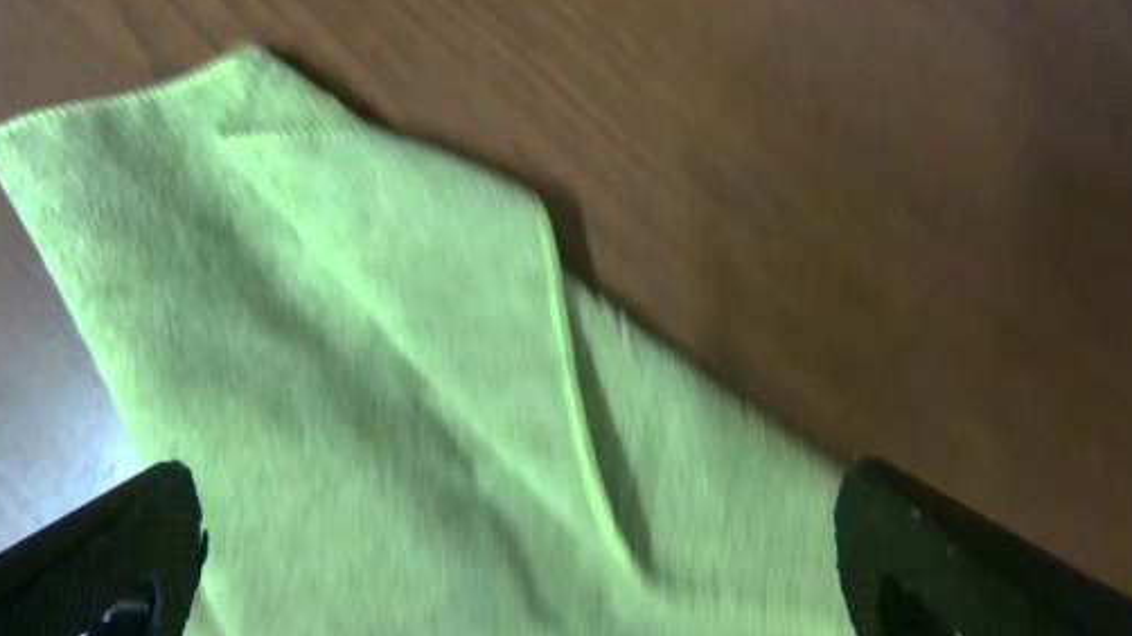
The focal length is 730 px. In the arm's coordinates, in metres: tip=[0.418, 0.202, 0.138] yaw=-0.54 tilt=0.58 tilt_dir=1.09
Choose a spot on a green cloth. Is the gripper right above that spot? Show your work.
Green cloth: pixel (492, 488)
Where the gripper would land: (528, 424)
Offset right in the picture ≈ -0.011 m
Offset up in the picture ≈ -0.021 m
Picture right, in the arm's axes = (cos(yaw), sin(yaw)) = (cos(-0.54), sin(-0.54)) = (0.858, -0.514)
Picture up, in the arm's axes = (-sin(yaw), cos(yaw)) = (0.514, 0.858)
Move = offset right × picture right + offset up × picture up = -0.011 × (0.858, -0.514) + (-0.021) × (0.514, 0.858) = (-0.020, -0.012) m
Target = tip + move = (0.418, 0.202) + (-0.020, -0.012) = (0.398, 0.190) m
Distance to move = √((-0.020)² + (-0.012)²) = 0.023 m
Lined up (within 0.02 m)? 0.023 ≥ 0.02, so no
